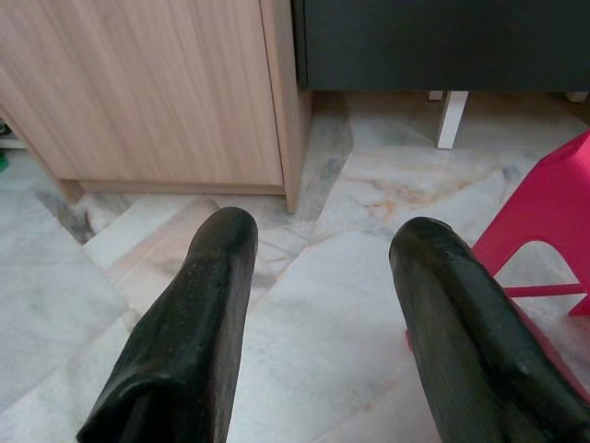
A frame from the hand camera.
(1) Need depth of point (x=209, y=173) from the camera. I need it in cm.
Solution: 80.0 cm
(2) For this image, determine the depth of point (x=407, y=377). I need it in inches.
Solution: 24.0 in
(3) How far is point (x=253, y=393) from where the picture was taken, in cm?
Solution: 60.9 cm
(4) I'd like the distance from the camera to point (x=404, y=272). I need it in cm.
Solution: 9.8 cm
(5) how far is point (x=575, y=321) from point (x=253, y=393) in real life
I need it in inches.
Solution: 22.8 in
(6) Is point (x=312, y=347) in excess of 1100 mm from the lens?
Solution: no
